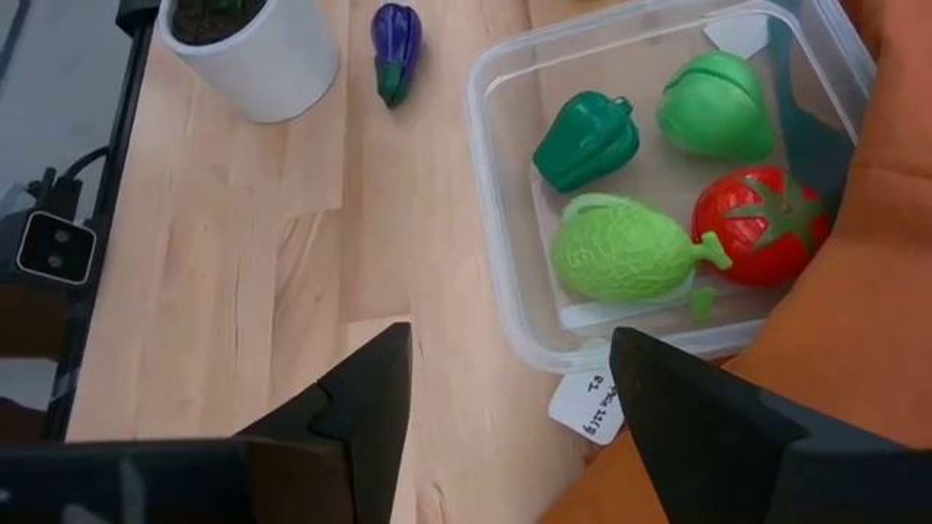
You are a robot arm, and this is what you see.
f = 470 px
Query: gripper left or right of the purple eggplant?
Result: right
Query: In the photo, is the white pot at column 270, row 66 further right or further left than the orange cloth at column 839, row 354?
Result: left
Query: Tell me if the purple eggplant is up or down from the orange cloth at column 839, row 354 in this photo.
Result: up
Query: Which horizontal direction does the white label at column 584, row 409 take toward the orange cloth at column 839, row 354 in this image, right or left?
Result: right
